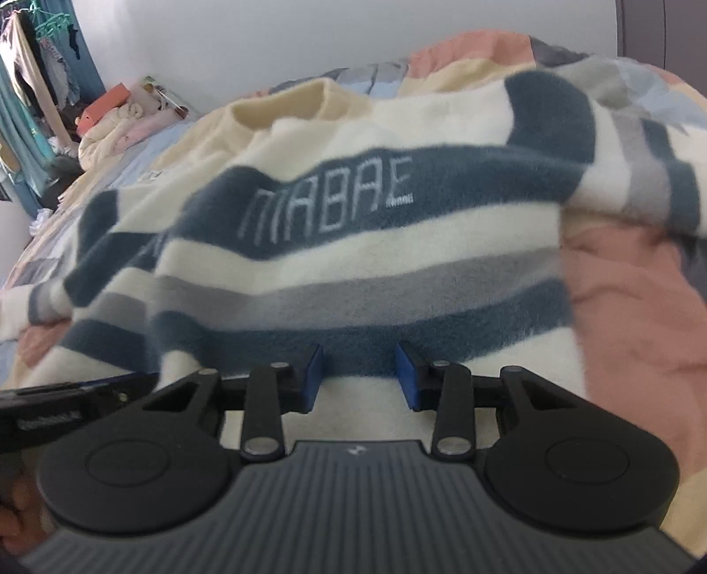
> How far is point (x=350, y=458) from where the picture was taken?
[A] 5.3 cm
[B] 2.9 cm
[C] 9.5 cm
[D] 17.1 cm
[A] 5.3 cm
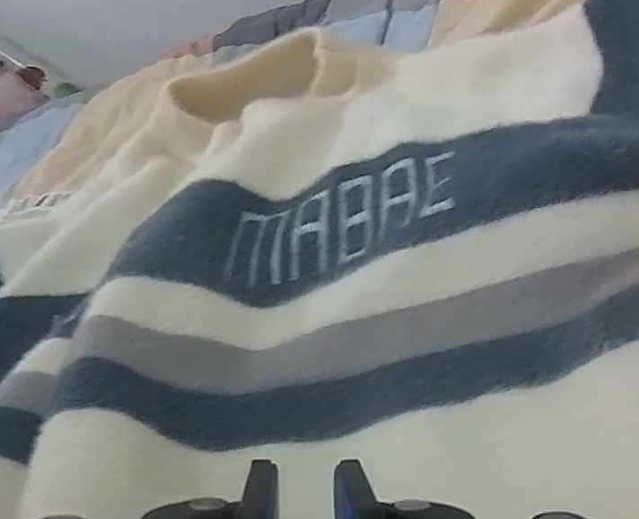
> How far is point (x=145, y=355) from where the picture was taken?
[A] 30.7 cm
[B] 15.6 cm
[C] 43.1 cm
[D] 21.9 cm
[A] 30.7 cm
